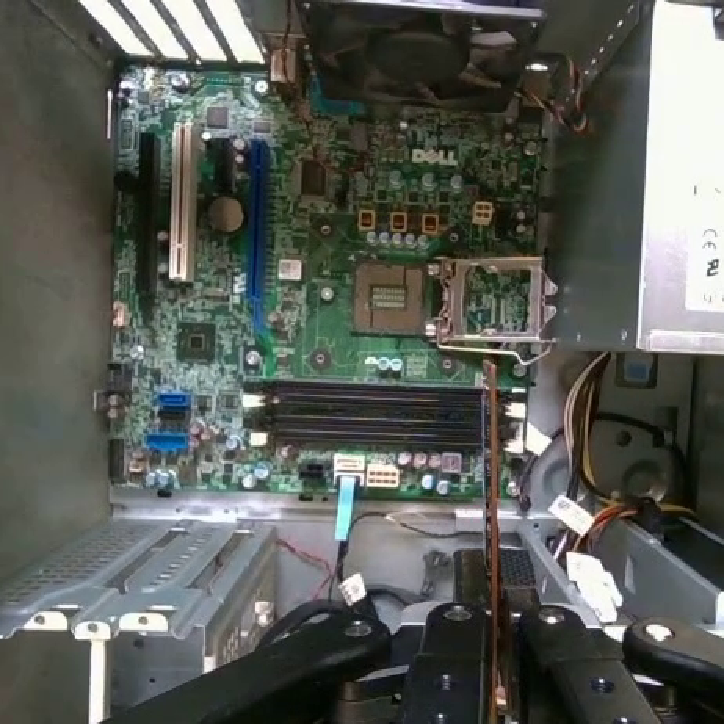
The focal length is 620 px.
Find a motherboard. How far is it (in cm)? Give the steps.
Location: (325, 259)
Endpoints: (115, 277), (544, 301)
Size in the image = sqrt((544 - 115)^2 + (301 - 277)^2) = 430 px
True size ≈ 24.6 cm
Depth = focal length * true size / size in the image = 620 * 24.6 / 430 = 35.5 cm
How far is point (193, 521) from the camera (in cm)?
36.6
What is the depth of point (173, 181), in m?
0.343
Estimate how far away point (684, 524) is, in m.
0.340
